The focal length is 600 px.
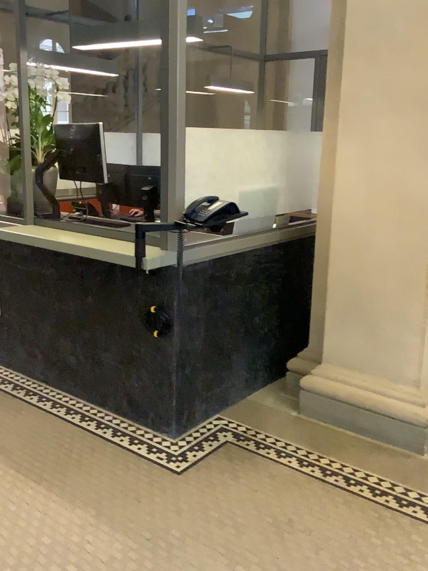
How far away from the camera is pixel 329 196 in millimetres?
3245

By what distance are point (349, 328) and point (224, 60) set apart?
1.76 metres

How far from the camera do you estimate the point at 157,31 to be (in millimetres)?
3206

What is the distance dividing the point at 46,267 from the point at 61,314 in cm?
30

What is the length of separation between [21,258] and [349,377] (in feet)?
6.86

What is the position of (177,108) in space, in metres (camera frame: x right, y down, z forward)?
(-0.17, -0.83, 2.79)

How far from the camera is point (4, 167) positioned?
4.07 m

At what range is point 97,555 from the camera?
228cm

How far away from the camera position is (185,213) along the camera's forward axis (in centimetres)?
278

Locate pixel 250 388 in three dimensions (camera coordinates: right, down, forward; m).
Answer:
(0.22, 0.62, 3.68)

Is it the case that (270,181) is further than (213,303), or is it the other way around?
(270,181)

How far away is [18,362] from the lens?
390cm

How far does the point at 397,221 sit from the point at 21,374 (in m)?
2.47

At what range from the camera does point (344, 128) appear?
10.3ft

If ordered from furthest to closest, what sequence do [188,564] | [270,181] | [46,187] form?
[46,187] > [270,181] > [188,564]

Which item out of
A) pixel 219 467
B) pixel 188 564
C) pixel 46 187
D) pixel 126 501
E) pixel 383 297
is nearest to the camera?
pixel 188 564

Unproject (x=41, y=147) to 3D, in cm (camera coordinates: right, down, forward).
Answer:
(-120, -95, 410)

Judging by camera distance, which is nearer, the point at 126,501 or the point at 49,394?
the point at 126,501

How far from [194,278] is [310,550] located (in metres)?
1.37

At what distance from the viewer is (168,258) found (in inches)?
114

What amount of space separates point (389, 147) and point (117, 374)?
1.86m

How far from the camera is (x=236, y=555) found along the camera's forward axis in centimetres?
231

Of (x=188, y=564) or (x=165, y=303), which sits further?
(x=165, y=303)
